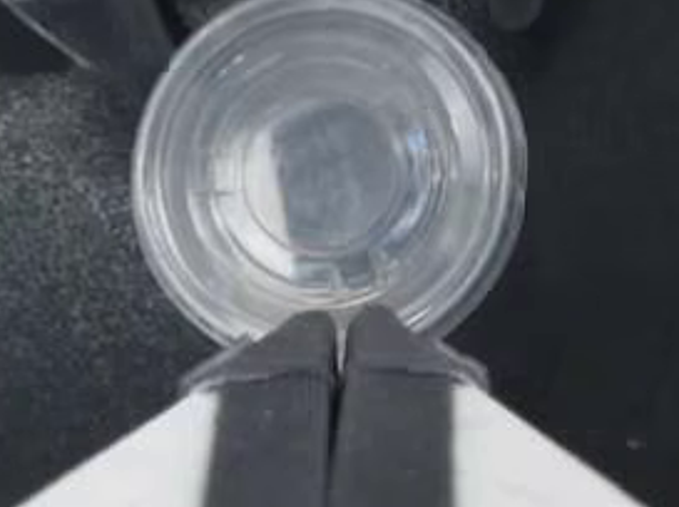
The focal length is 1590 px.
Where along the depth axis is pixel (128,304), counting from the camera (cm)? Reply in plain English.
The camera is separated from pixel (128,304) by 22.5 cm.
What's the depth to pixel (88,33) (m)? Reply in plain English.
The distance between the lens and pixel (88,33) is 0.191 m.
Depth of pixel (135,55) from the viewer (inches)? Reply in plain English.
Looking through the camera, pixel (135,55) is about 7.6 in away.
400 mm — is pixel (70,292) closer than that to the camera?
Yep.
